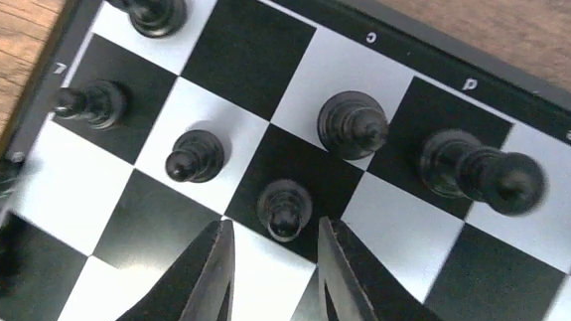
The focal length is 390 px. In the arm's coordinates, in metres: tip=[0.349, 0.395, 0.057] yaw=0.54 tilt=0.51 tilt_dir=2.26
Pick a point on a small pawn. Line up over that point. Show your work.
Small pawn: pixel (283, 209)
Where the gripper would land: (275, 243)
Error right in the image ≈ 0.002 m
Error up in the image ≈ 0.008 m
Image right, in the arm's axes = (cos(yaw), sin(yaw)) = (cos(0.54), sin(0.54)) = (0.858, 0.514)
Image up, in the arm's axes = (-sin(yaw), cos(yaw)) = (-0.514, 0.858)
Move = error right * image right + error up * image up = 0.002 * (0.858, 0.514) + 0.008 * (-0.514, 0.858) = (-0.002, 0.008) m
Goal = tip + move = (0.349, 0.395) + (-0.002, 0.008) = (0.347, 0.403) m
Distance to move = sqrt((-0.002)^2 + 0.008^2) = 0.008 m
Lined up before the move (within 0.02 m)? 0.008 < 0.02, so yes
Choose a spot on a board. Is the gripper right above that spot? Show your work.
Board: pixel (242, 48)
Where the gripper would land: (275, 243)
Error right in the image ≈ -0.012 m
Error up in the image ≈ 0.052 m
Image right, in the arm's axes = (cos(yaw), sin(yaw)) = (cos(0.54), sin(0.54)) = (0.858, 0.514)
Image up, in the arm's axes = (-sin(yaw), cos(yaw)) = (-0.514, 0.858)
Move = error right * image right + error up * image up = -0.012 * (0.858, 0.514) + 0.052 * (-0.514, 0.858) = (-0.037, 0.038) m
Goal = tip + move = (0.349, 0.395) + (-0.037, 0.038) = (0.312, 0.433) m
Distance to move = sqrt((-0.037)^2 + 0.038^2) = 0.053 m
Lined up (within 0.02 m)? 0.053 >= 0.02, so no
